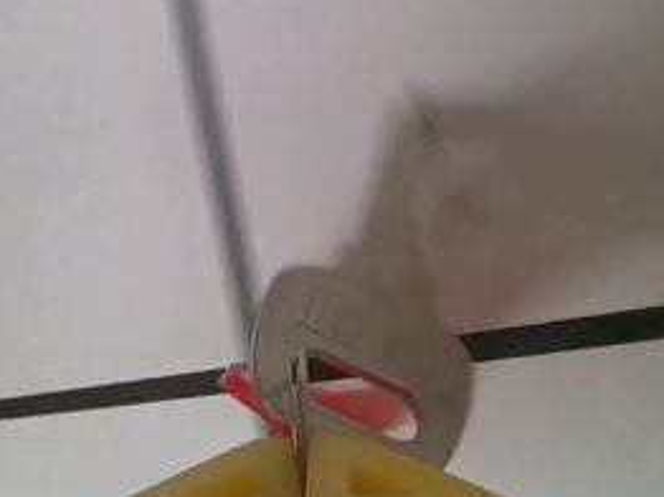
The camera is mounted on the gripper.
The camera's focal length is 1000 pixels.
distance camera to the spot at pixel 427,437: 13.3cm.
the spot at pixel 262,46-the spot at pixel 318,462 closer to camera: The spot at pixel 318,462.
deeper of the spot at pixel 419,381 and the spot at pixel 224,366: The spot at pixel 224,366.
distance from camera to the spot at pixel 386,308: 13.1cm.
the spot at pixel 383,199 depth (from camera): 14.2cm.
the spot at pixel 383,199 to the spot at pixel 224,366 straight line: 4.0cm.
